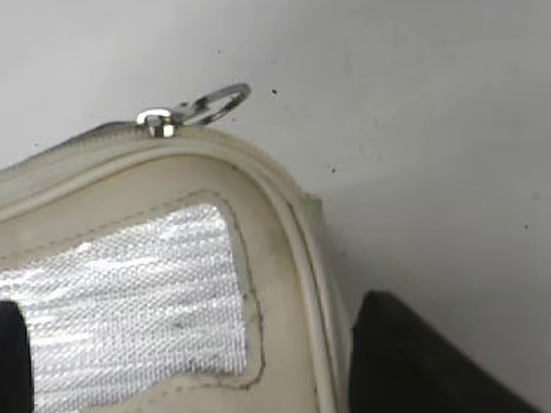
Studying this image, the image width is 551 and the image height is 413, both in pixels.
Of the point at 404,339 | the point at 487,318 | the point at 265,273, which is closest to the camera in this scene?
the point at 404,339

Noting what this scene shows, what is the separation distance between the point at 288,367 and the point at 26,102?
0.730 feet

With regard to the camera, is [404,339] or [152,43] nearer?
[404,339]

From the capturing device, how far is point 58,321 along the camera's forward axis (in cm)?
17.5

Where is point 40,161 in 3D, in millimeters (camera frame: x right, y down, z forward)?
(-58, -11, 176)

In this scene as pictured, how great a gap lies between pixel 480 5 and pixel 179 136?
174 mm

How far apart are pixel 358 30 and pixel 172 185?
0.531 feet

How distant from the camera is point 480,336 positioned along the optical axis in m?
0.280

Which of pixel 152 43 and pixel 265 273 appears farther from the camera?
pixel 152 43

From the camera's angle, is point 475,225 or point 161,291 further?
point 475,225

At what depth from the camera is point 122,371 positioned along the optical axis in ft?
0.560

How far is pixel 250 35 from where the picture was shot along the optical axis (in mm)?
314

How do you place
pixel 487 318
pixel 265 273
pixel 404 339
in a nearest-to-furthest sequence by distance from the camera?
pixel 404 339, pixel 265 273, pixel 487 318

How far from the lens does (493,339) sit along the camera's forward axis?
27.9 centimetres

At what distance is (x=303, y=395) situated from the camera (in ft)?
0.527

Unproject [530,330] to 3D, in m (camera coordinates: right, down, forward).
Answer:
(0.091, 0.045, 0.277)

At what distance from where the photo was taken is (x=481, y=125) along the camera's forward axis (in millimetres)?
291

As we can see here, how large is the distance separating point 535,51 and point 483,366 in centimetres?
12.0

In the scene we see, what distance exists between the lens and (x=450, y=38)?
298mm

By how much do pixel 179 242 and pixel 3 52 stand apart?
0.702 ft

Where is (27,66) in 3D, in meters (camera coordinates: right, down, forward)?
(-0.116, -0.066, 0.333)

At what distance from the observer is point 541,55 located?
29.1cm

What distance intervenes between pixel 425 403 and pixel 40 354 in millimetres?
113
